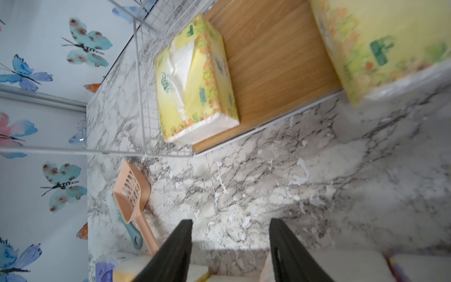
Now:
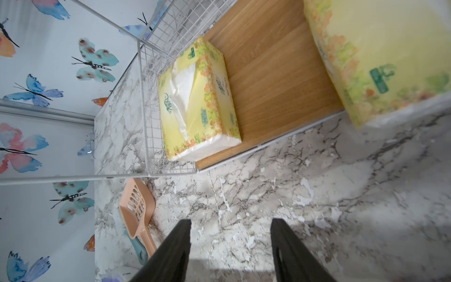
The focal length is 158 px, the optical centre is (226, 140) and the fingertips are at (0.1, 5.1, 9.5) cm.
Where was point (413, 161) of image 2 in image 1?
[406, 139]
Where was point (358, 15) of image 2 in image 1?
out of view
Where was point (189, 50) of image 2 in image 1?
[187, 28]
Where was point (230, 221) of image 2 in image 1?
[227, 202]
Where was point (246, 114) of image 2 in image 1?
[245, 96]
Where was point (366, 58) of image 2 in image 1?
[367, 30]
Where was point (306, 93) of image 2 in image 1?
[305, 73]
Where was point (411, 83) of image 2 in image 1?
[410, 53]
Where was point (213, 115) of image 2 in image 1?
[212, 93]
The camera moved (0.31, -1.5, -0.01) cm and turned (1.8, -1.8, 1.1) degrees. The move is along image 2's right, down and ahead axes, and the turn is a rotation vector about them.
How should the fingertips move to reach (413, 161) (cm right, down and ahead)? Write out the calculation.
In image 1: (406, 139)
Lens distortion: small
With the camera's turn undone = (406, 139) rotated by (-1.8, 1.8, -1.1) degrees = (418, 140)
Disparity in y = 140 − 161 = -21 px
Pixels from centre = 140 − 140 = 0 px
Depth = (focal length × move down − pixels from centre × move ahead) / disparity = (158 × (-1.5) − 0 × (-0.01)) / (-21) = (-237 − 0) / (-21) = -237 / (-21) = 11.3 cm
Right of the camera ≈ 13.5 cm
Down from the camera ≈ 1.4 cm
From the fingertips = (right, down, depth) − fingertips = (13.5, 1.4, 11.3) − (0.1, 5.1, 9.5) = (13.4, -3.7, 1.8) cm
Between the fingers? no
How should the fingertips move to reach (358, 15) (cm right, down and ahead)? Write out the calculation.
In image 1: out of view, so can't triangulate
Depth ≈ 9.8 cm
Right of the camera ≈ 8.2 cm
Down from the camera ≈ -7.2 cm
From the fingertips = (right, down, depth) − fingertips = (8.2, -7.2, 9.8) − (0.1, 5.1, 9.5) = (8.1, -12.3, 0.3) cm
Between the fingers? no
